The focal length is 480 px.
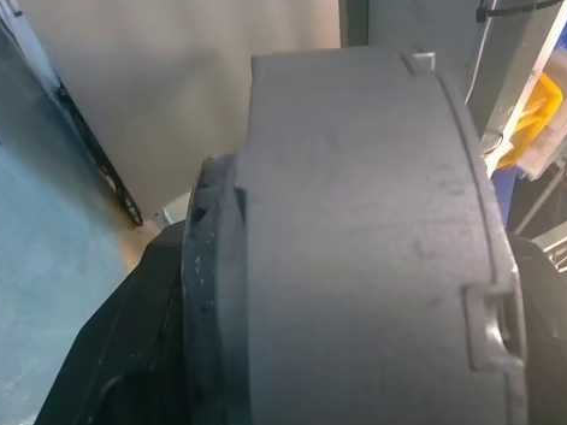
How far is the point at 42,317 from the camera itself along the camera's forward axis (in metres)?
0.334

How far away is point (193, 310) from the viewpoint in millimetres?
66

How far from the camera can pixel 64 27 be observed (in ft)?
1.951

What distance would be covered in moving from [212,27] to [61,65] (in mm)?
217

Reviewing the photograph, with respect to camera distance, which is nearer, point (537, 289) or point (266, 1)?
point (537, 289)

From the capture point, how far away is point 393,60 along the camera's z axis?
7.7cm

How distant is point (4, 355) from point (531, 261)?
29.4 cm

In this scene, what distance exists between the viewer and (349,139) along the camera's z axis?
0.068 m

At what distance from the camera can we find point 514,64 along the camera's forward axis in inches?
14.12

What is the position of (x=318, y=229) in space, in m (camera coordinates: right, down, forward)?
(0.005, 0.002, 0.062)

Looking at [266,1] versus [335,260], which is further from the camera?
[266,1]

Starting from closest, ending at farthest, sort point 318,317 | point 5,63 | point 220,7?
point 318,317 → point 5,63 → point 220,7

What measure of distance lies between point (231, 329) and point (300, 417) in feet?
0.044

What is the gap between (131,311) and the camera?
0.065m

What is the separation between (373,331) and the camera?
2.34 inches

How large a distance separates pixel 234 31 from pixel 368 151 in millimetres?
686

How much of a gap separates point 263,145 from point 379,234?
0.021 meters

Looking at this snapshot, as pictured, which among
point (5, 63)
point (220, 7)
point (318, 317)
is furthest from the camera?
point (220, 7)

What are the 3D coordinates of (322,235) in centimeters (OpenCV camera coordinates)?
(0.5, 0.3, 6.2)

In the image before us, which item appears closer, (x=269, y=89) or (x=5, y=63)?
(x=269, y=89)

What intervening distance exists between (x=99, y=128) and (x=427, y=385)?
2.414ft

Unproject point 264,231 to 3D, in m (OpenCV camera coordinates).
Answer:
(-0.002, 0.003, 0.061)

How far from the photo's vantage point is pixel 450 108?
0.071 m
